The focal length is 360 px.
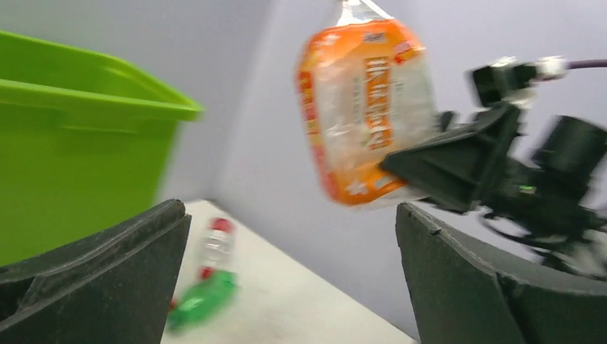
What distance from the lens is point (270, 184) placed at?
40.57 inches

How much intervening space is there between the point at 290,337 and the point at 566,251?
1.624 ft

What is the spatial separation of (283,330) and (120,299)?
654 mm

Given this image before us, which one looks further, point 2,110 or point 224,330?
point 224,330

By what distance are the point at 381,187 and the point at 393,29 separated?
126 mm

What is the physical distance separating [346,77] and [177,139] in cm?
31.4

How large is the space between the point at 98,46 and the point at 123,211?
0.353 metres

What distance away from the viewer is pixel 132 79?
61.9 centimetres

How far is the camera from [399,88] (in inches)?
11.11

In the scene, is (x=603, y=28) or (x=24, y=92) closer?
(x=24, y=92)

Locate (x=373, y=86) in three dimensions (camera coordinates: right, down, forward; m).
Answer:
(0.054, -0.067, 0.275)

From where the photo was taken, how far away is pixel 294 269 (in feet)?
2.940

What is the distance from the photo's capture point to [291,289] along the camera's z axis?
0.819 m

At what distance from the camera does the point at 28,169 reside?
37.7 centimetres

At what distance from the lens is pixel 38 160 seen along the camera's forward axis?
379 millimetres

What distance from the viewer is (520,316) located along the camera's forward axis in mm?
63

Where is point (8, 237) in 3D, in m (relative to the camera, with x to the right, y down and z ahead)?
(-0.337, 0.074, 0.399)

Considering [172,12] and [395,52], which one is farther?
[172,12]

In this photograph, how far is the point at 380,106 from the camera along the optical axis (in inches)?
11.06

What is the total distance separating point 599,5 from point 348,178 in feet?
2.443

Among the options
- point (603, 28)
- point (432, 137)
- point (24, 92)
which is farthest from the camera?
point (603, 28)

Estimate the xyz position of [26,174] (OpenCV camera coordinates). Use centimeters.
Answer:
(-30.0, 0.3, 37.8)

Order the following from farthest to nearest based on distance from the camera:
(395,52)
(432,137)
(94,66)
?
(94,66) > (432,137) > (395,52)
